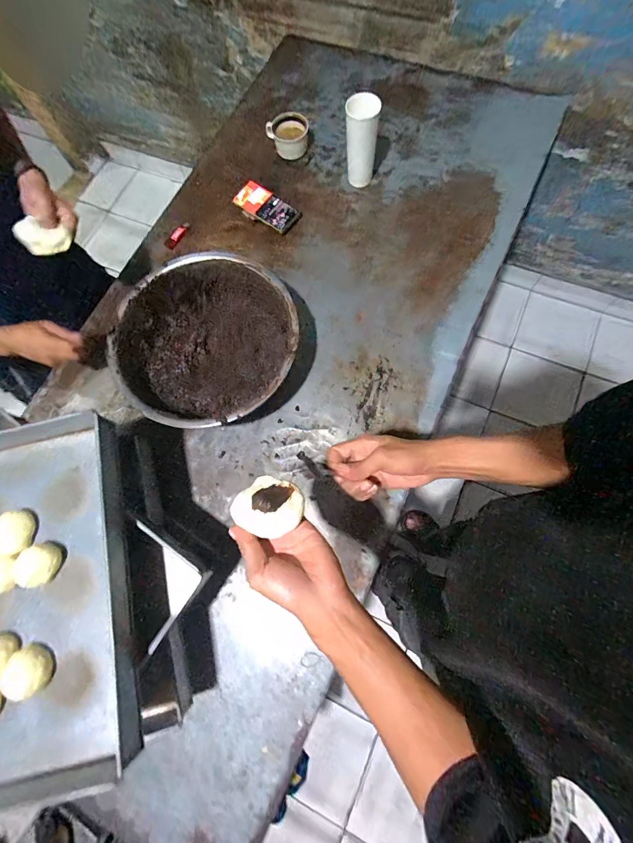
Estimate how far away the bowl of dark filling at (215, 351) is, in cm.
72.3
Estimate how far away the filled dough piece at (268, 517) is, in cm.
39.4
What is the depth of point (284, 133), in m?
0.903
